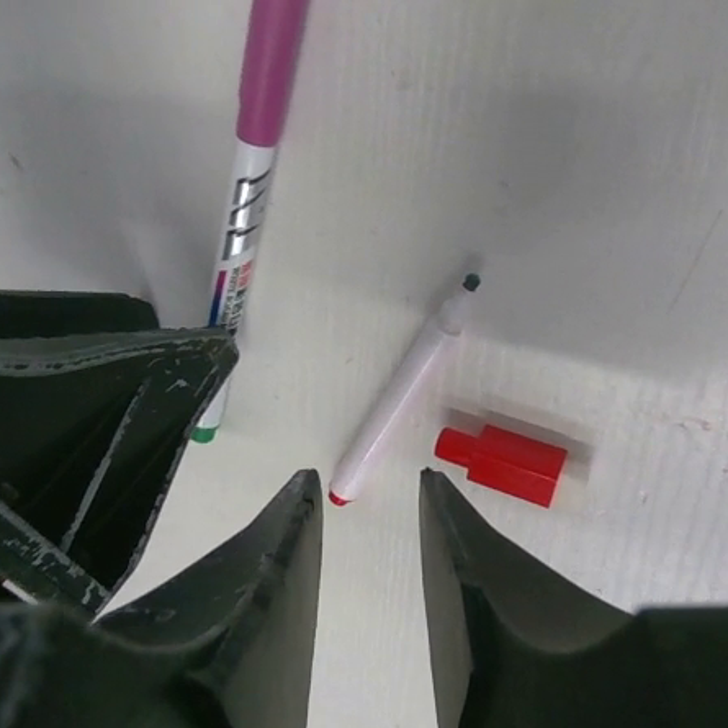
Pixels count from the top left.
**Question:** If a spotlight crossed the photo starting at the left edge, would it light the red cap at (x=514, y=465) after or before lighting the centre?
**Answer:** after

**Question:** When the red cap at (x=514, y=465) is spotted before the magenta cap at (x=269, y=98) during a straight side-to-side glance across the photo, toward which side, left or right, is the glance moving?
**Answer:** left

